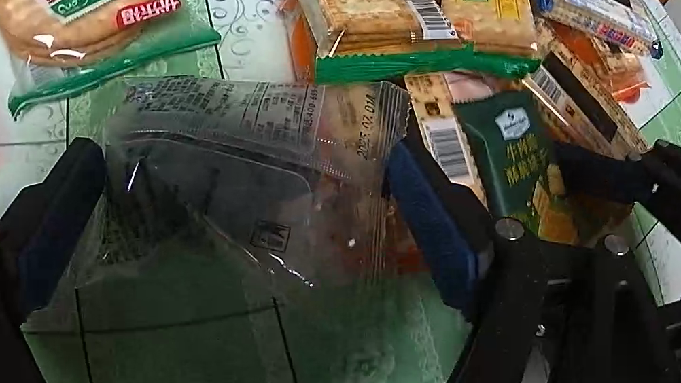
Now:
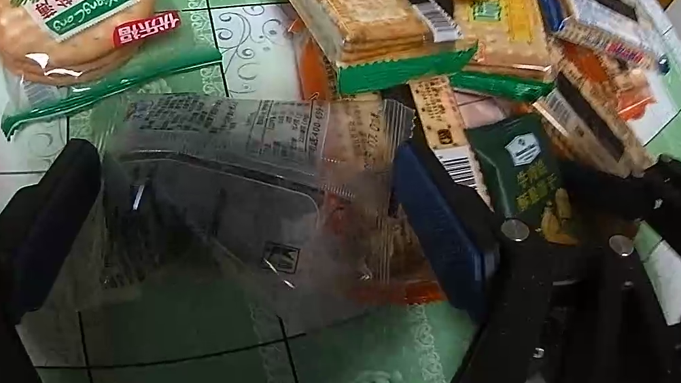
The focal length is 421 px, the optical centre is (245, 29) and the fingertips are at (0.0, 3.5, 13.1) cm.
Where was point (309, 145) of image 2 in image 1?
[303, 125]
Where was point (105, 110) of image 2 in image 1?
[106, 92]
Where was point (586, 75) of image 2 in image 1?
[577, 56]
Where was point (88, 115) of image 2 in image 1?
[90, 95]
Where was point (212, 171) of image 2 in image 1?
[206, 151]
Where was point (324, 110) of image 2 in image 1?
[319, 92]
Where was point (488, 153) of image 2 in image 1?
[476, 126]
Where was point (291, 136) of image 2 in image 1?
[285, 116]
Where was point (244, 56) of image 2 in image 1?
[237, 33]
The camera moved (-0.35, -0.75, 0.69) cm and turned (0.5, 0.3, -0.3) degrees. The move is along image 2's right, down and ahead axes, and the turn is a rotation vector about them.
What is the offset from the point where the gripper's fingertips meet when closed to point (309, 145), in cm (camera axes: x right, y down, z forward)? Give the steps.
Match in image 1: (303, 125)
Lens distortion: too large to triangulate
Depth ≈ 12.4 cm
Right of the camera ≈ 2.0 cm
Down from the camera ≈ 3.6 cm
From the fingertips = (right, down, depth) − fingertips = (2.0, 3.6, 12.4) − (0.0, 3.5, 13.1) = (2.0, 0.1, -0.7) cm
Between the fingers? yes
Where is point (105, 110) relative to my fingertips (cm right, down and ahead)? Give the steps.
Match in image 1: (106, 92)
Lens distortion: too large to triangulate
Depth ≈ 14.3 cm
Right of the camera ≈ -5.0 cm
Down from the camera ≈ 2.9 cm
From the fingertips = (right, down, depth) − fingertips = (-5.0, 2.9, 14.3) − (0.0, 3.5, 13.1) = (-5.0, -0.6, 1.2) cm
Between the fingers? maybe
